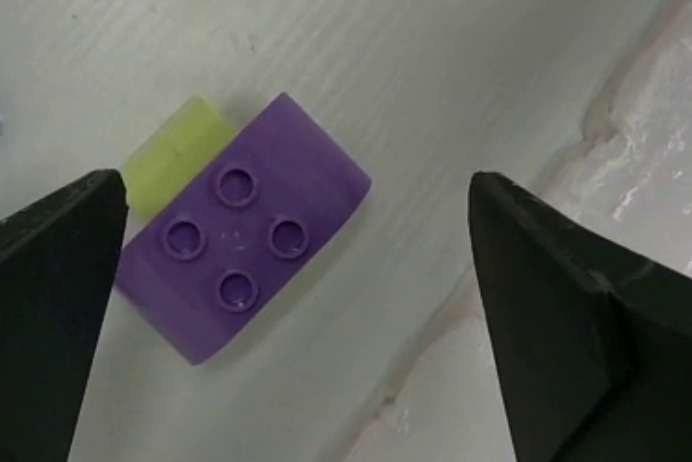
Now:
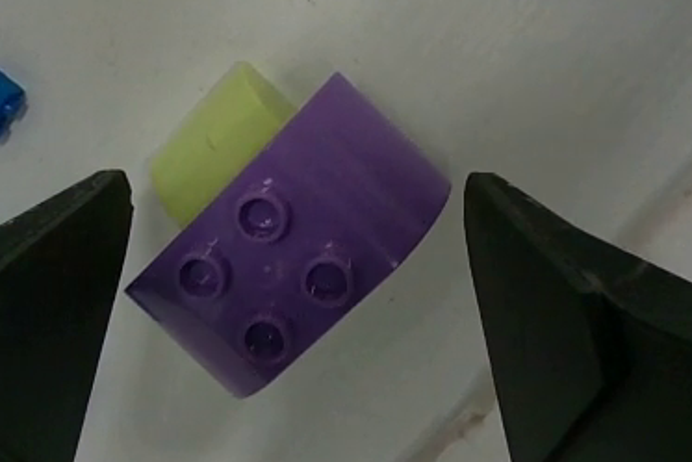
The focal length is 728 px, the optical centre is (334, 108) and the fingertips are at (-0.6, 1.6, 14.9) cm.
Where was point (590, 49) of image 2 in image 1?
[463, 90]
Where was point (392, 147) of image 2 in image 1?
[328, 146]
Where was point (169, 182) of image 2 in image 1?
[140, 184]
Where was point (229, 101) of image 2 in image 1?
[189, 121]
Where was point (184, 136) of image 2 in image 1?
[150, 151]
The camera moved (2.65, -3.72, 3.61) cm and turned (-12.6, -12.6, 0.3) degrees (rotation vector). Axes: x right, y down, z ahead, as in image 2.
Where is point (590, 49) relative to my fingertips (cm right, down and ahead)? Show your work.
In image 1: (463, 90)
Lens distortion: small
Without the rotation = (463, 90) rotated by (12.6, 12.6, -0.3) degrees = (645, -83)
Disparity in y = -83 − 49 = -132 px
Pixels from centre = -83 − 108 = -191 px
Depth = (focal length × move down − pixels from centre × move ahead) / disparity = (728 × (-3.72) − (-191) × 3.61) / (-132) = (-2708.16 − (-689.51)) / (-132) = -2018.65 / (-132) = 15.3 cm
Right of the camera = (x − centre x) × depth / focal length = (590 − 334) × 15.3 / 728 = 5.4 cm
Down from the camera = (y − centre y) × depth / focal length = (49 − 108) × 15.3 / 728 = -1.2 cm
Offset = (right, down, depth) − fingertips = (5.4, -1.2, 15.3) − (-0.6, 1.6, 14.9) = (6.0, -2.8, 0.4) cm
Between the fingers? no
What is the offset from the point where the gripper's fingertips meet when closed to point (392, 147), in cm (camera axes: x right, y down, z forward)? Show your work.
In image 1: (328, 146)
Lens distortion: small
Without the rotation = (328, 146) rotated by (12.6, 12.6, -0.3) degrees = (492, -17)
Disparity in y = -17 − 147 = -164 px
Pixels from centre = -17 − 108 = -125 px
Depth = (focal length × move down − pixels from centre × move ahead) / disparity = (728 × (-3.72) − (-125) × 3.61) / (-164) = (-2708.16 − (-451.25)) / (-164) = -2256.91 / (-164) = 13.8 cm
Right of the camera = (x − centre x) × depth / focal length = (392 − 334) × 13.8 / 728 = 1.1 cm
Down from the camera = (y − centre y) × depth / focal length = (147 − 108) × 13.8 / 728 = 0.7 cm
Offset = (right, down, depth) − fingertips = (1.1, 0.7, 13.8) − (-0.6, 1.6, 14.9) = (1.7, -0.9, -1.1) cm
Between the fingers? maybe
